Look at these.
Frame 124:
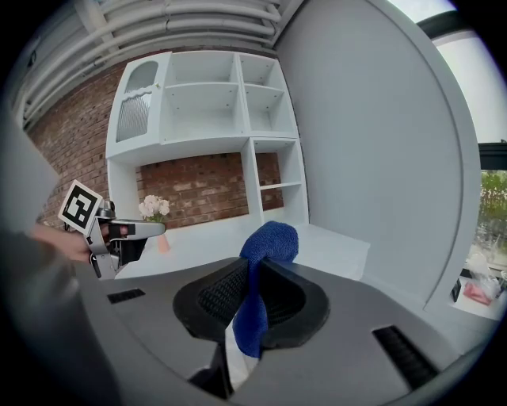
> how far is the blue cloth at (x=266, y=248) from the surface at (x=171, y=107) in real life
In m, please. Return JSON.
{"result_m": 0.870}
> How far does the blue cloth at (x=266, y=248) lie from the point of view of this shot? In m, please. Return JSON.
{"result_m": 0.105}
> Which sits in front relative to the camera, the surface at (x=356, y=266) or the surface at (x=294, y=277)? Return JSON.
{"result": "surface at (x=294, y=277)"}
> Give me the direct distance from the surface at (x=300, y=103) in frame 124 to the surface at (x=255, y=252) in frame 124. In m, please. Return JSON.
{"result_m": 1.188}
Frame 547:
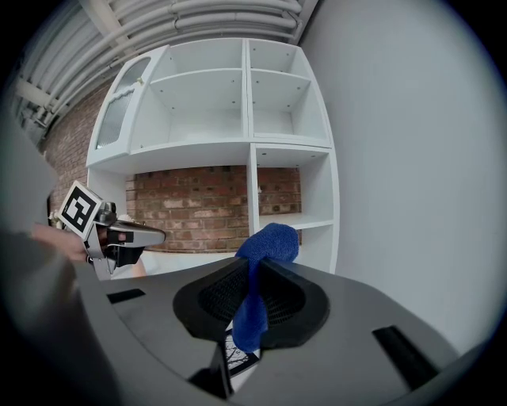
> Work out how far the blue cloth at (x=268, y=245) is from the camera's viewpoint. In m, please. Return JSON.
{"result_m": 0.107}
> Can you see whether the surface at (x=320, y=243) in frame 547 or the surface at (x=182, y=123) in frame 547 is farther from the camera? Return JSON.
{"result": "surface at (x=182, y=123) in frame 547"}
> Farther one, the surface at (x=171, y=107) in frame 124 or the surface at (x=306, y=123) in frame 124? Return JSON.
{"result": "surface at (x=306, y=123) in frame 124"}
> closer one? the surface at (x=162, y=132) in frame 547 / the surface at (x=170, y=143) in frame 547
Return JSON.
{"result": "surface at (x=170, y=143) in frame 547"}
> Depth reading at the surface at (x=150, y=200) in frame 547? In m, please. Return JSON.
{"result_m": 0.561}
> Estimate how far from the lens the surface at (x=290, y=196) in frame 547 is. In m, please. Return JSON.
{"result_m": 0.671}
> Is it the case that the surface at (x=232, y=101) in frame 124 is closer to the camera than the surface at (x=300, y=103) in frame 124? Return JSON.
{"result": true}
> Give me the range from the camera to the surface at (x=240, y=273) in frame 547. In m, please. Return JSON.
{"result_m": 0.088}
